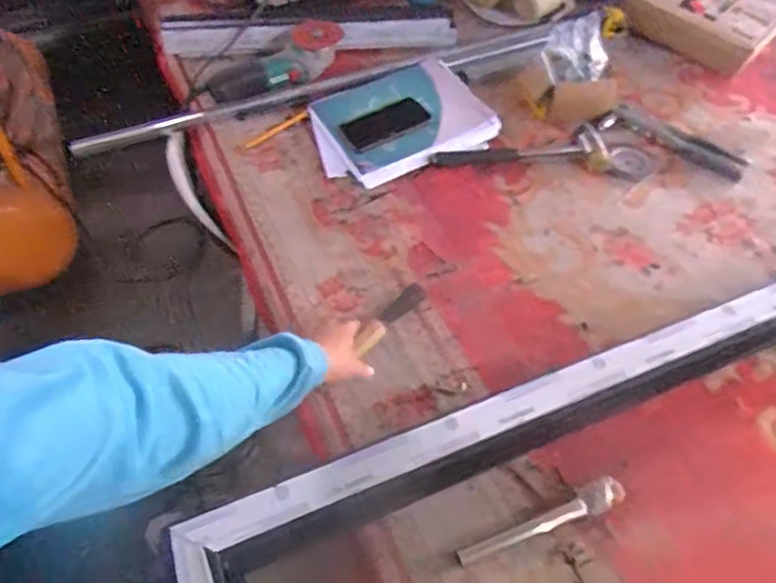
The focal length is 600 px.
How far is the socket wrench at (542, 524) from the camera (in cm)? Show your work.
Edge pixels: (462, 566), (622, 485)
True span parallel to the image plane ≈ 19.2 cm
Span in pixels = √((622 − 462)² + (566 − 485)²) = 179 px
Depth = focal length × true span / span in pixels = 600 × 19.2 / 179 = 64.4 cm
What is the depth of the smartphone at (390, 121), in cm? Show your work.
Edge pixels: (346, 140), (425, 108)
True span parallel to the image plane ≈ 15.4 cm
Span in pixels = √((425 − 346)² + (140 − 108)²) = 85 px
Depth = focal length × true span / span in pixels = 600 × 15.4 / 85 = 108.7 cm
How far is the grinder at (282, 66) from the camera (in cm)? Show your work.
Edge pixels: (216, 103), (341, 29)
True span parallel to the image plane ≈ 28.9 cm
Span in pixels = √((341 − 216)² + (103 − 29)²) = 145 px
Depth = focal length × true span / span in pixels = 600 × 28.9 / 145 = 119.6 cm
